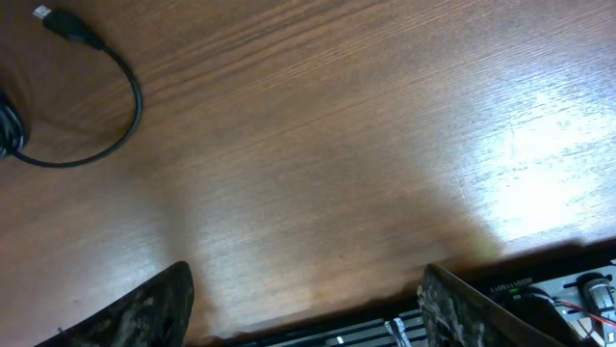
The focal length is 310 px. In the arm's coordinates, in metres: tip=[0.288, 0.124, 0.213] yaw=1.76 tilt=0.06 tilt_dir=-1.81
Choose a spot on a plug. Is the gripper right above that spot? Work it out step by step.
Plug: at (61, 20)
Where the gripper would land: (320, 117)
Offset right in the picture ≈ -0.229 m
Offset up in the picture ≈ 0.085 m
Picture right, in the arm's axes = (cos(yaw), sin(yaw)) = (cos(1.76), sin(1.76)) = (-0.188, 0.982)
Picture up, in the arm's axes = (-sin(yaw), cos(yaw)) = (-0.982, -0.188)
Move = offset right · picture right + offset up · picture up = -0.229 · (-0.188, 0.982) + 0.085 · (-0.982, -0.188) = (-0.040, -0.241) m
Goal = tip + move = (0.288, 0.124) + (-0.040, -0.241) = (0.248, -0.117) m
Length of the move = √((-0.040)² + (-0.241)²) = 0.244 m
Lined up (within 0.02 m)? 0.244 ≥ 0.02, so no
